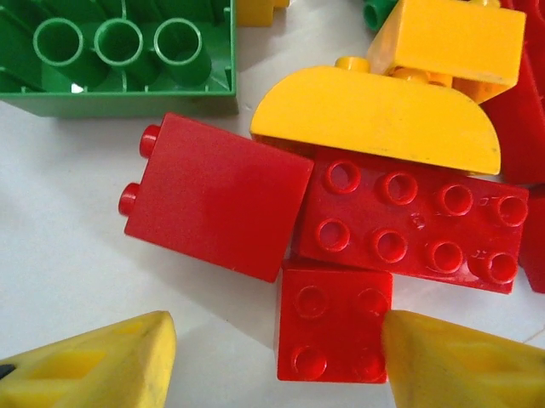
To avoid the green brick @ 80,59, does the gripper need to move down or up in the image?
down

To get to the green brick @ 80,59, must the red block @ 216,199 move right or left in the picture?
left

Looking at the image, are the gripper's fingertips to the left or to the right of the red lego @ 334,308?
left

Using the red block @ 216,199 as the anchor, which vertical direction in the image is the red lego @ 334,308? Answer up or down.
down

